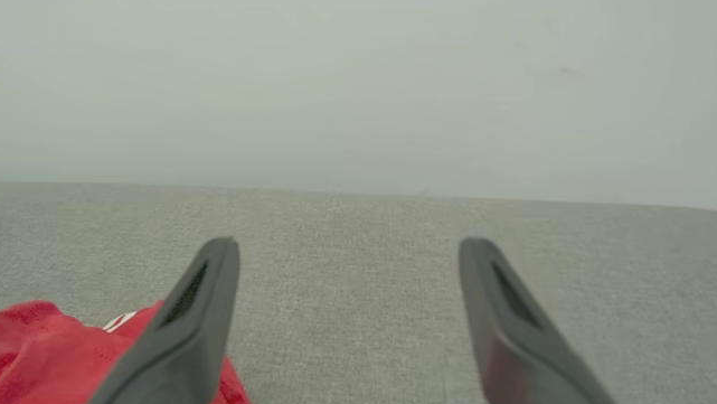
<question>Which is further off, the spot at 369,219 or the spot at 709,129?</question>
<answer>the spot at 709,129</answer>
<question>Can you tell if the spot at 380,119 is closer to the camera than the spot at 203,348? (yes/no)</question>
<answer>no</answer>
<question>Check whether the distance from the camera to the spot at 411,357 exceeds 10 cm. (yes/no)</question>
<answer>yes</answer>
